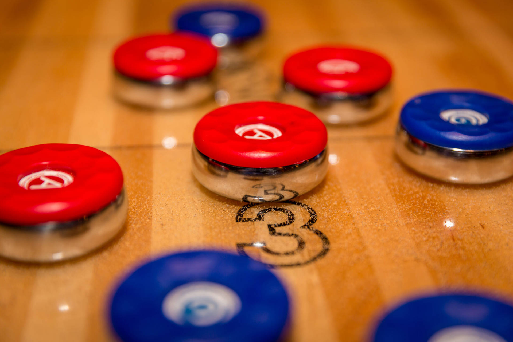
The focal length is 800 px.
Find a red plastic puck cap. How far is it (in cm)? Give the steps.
Pixel: (260, 135)
Edge pixels: (194, 135), (326, 135)
Apparent span = 326 - 194 = 132 px
True span ~ 5.9 cm
Distance from the camera = focal length * true span / apparent span = 800 * 5.9 / 132 = 35.8 cm
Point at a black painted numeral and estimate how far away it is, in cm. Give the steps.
Pixel: (291, 232)
Edge pixels: (237, 213), (328, 251)
Apparent span = sqrt((328 - 237)**2 + (251 - 213)**2) = 99 px
True span ~ 4.1 cm
Distance from the camera = focal length * true span / apparent span = 800 * 4.1 / 99 = 33.1 cm
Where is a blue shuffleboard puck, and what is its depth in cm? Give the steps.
Pixel: (224, 29)
Edge pixels: (177, 11), (261, 44)
Apparent span = sqrt((261 - 177)**2 + (44 - 11)**2) = 90 px
True span ~ 5.7 cm
Distance from the camera = focal length * true span / apparent span = 800 * 5.7 / 90 = 50.7 cm
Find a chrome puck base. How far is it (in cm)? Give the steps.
Pixel: (259, 179)
Edge pixels: (194, 176), (321, 180)
Apparent span = sqrt((321 - 194)**2 + (180 - 176)**2) = 127 px
True span ~ 5.5 cm
Distance from the camera = focal length * true span / apparent span = 800 * 5.5 / 127 = 34.6 cm
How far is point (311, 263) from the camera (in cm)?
32.1
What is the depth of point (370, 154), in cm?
39.5
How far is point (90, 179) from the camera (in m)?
0.320
